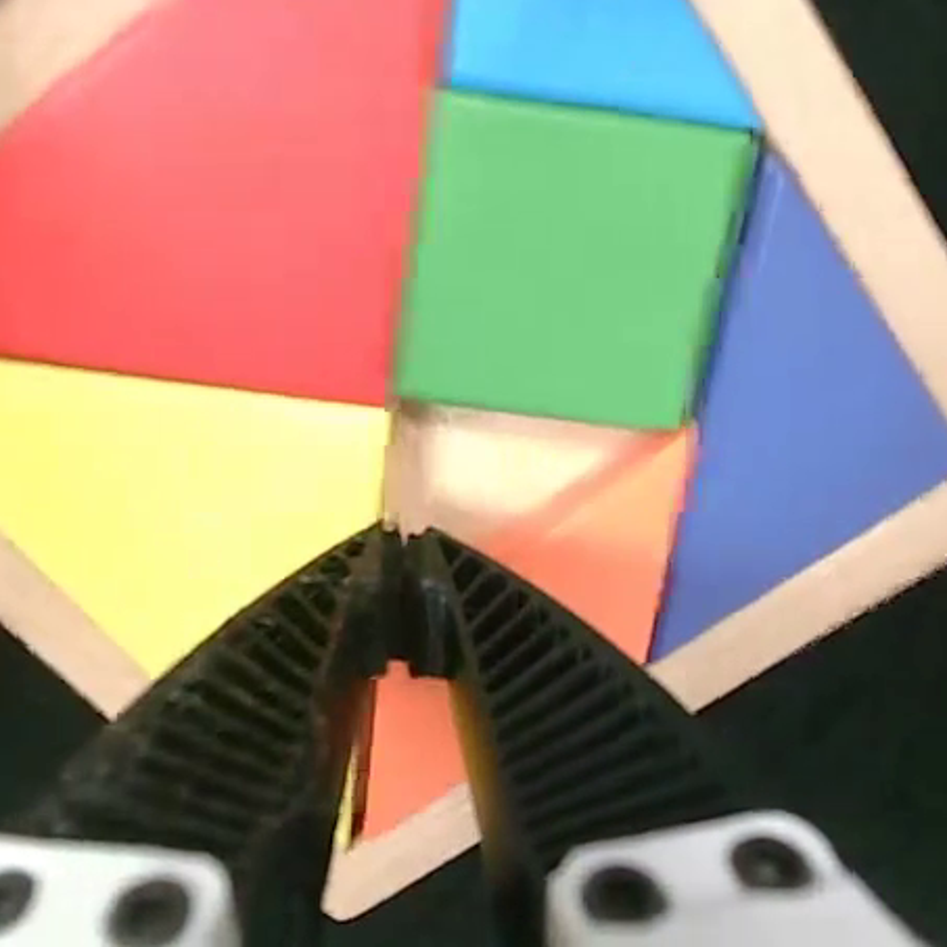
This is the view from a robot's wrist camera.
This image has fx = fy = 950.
* **the green square width:** 3.7 cm
* **the green square z-depth:** 11.4 cm
